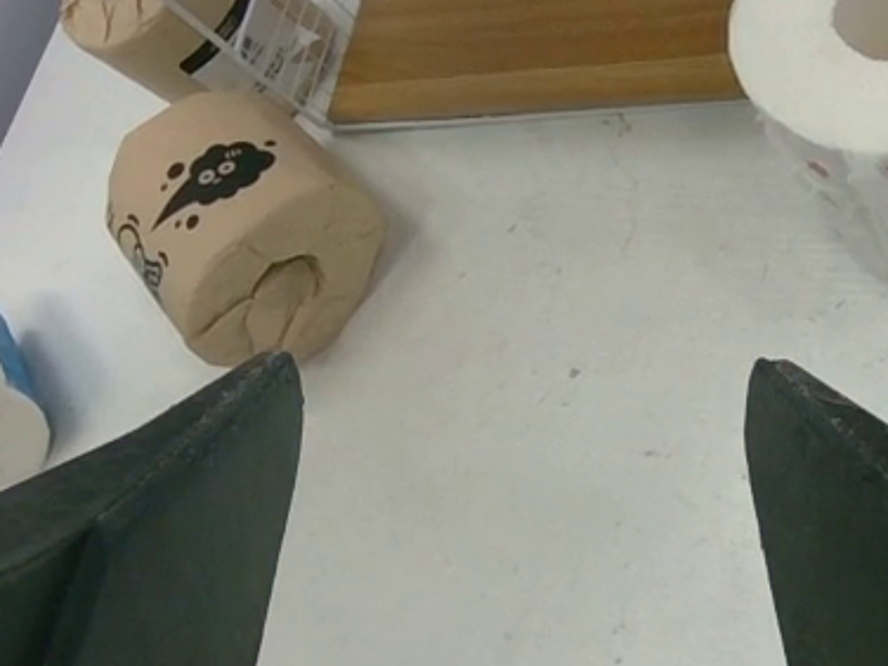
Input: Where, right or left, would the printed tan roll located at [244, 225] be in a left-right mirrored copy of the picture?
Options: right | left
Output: right
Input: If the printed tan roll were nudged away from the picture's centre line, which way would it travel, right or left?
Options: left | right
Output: left
